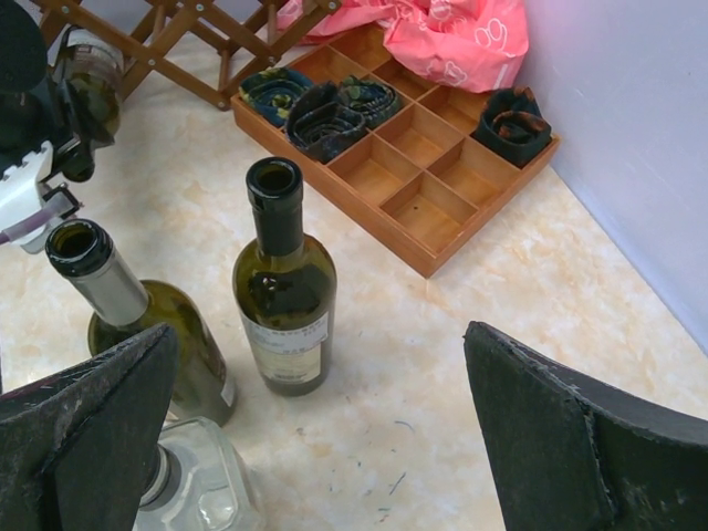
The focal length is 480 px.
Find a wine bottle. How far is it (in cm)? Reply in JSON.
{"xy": [283, 270], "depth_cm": 30.7}
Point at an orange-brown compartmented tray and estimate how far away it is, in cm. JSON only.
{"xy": [417, 181], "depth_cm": 58.0}
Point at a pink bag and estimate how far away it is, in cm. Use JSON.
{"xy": [456, 39], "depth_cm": 59.9}
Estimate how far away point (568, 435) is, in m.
0.086
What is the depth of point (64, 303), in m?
0.526
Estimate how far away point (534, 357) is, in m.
0.113
